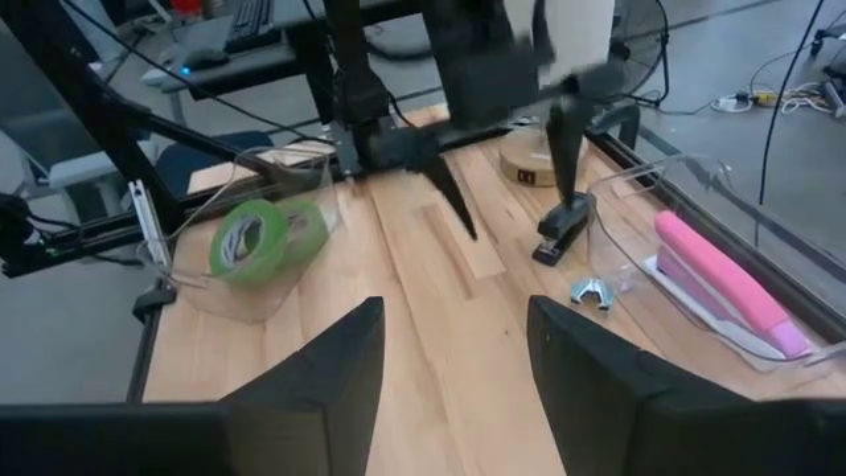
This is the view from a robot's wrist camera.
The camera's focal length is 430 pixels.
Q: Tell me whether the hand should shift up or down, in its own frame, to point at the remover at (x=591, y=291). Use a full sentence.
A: For pointing at the remover at (x=591, y=291), the required vertical shift in the end effector's frame is down.
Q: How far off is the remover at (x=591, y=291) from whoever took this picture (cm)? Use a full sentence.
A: The distance between the lens and the remover at (x=591, y=291) is 49.8 cm.
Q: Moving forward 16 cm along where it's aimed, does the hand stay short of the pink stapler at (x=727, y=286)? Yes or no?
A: Yes
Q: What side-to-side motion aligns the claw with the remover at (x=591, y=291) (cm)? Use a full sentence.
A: Taken left-right from the claw, the remover at (x=591, y=291) is located 18.9 cm to the right.
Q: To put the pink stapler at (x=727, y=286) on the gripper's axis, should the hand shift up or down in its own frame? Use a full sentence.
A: In the end effector's frame, pointing straight at the pink stapler at (x=727, y=286) requires the gripper to move down.
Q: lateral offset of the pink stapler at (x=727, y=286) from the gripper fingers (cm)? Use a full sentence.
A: With respect to the gripper tips, the lateral displacement of the pink stapler at (x=727, y=286) is 29.1 cm to the right.
